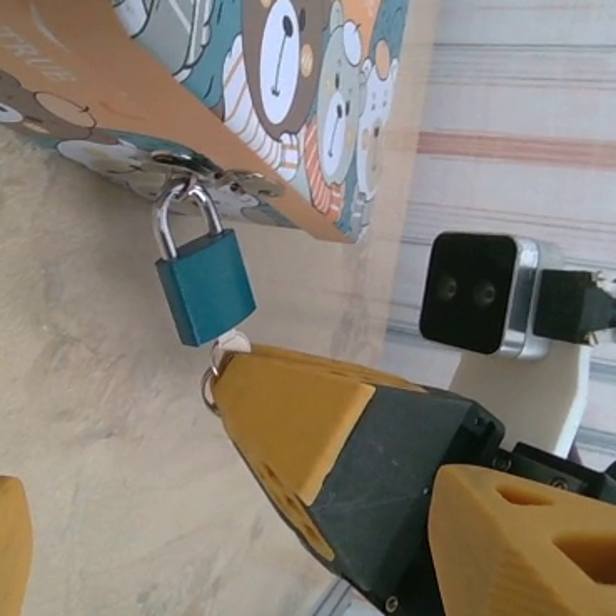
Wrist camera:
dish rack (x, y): can't see any dish rack
pixel of the padlock: x=204, y=281
